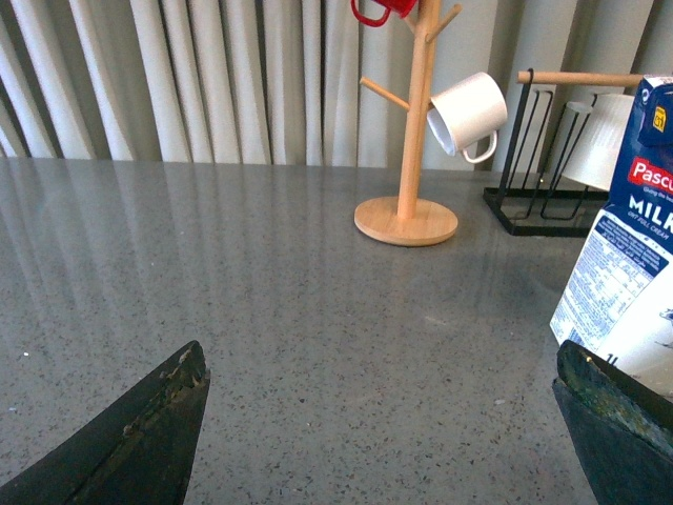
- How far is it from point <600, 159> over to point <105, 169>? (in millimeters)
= 701
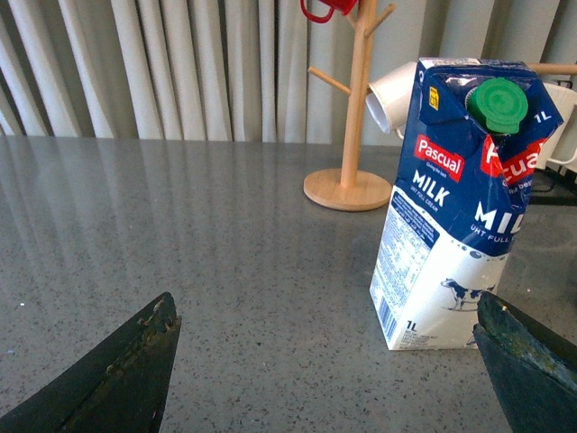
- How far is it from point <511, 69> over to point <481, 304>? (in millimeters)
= 185
